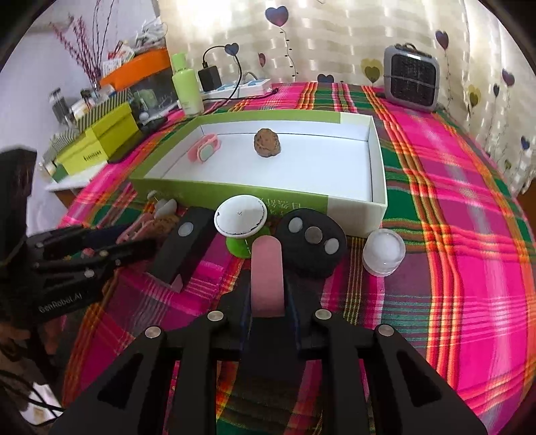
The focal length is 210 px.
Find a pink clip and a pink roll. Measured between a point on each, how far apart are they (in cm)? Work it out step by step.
Pink clip: pixel (196, 154), depth ≈ 23.9 cm
Pink roll: pixel (267, 263), depth ≈ 11.4 cm
Gap in the image plane ≈ 14.1 cm
Depth gap = 23.9 - 11.4 = 12.5 cm
Total distance = sqrt(gap in the image plane^2 + depth gap^2) = sqrt(14.1^2 + 12.5^2) = 18.8 cm
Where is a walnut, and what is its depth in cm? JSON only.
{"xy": [267, 144], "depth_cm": 20.2}
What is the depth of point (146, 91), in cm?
45.5
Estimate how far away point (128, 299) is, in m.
0.133
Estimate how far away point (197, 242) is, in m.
0.138
